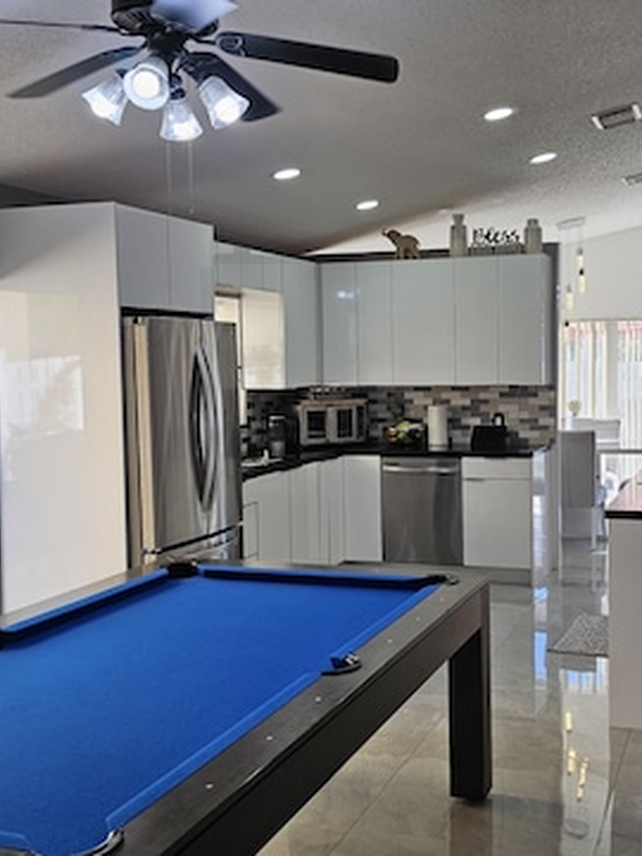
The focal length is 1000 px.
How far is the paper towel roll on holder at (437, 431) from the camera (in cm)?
741.8
